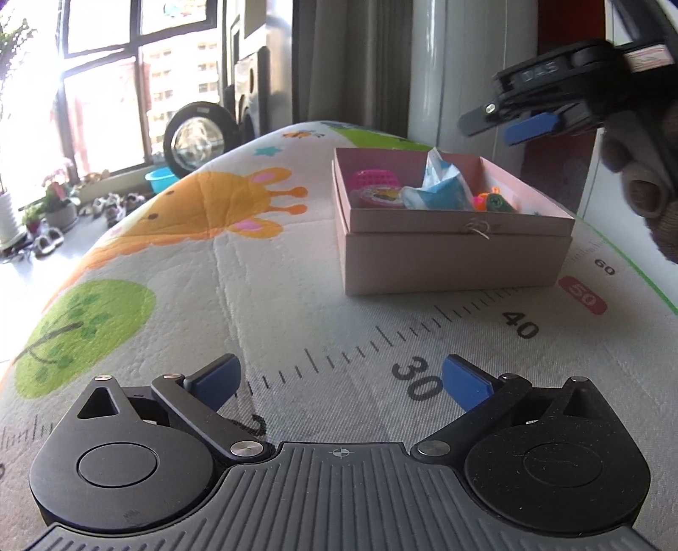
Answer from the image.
Prompt: Give the 3D distance separating the spot at pixel 254,343 and the spot at pixel 373,180. In centimeters, please.
Response: 21.8

Prompt: What's the depth to the pink cardboard box located at 445,259 (centimeters)?
Response: 21.9

Prompt: Do you have the mat in sight?
Response: yes

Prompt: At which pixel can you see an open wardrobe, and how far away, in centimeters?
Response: not in this picture

Prompt: Quick sanity check: the spot at pixel 373,519 more than 3 centimeters out from the camera?
Response: yes

Prompt: Now find how far the blue-and-white tissue packet located at 441,187 is from the spot at pixel 400,294. In centimeters, please.
Response: 9.1

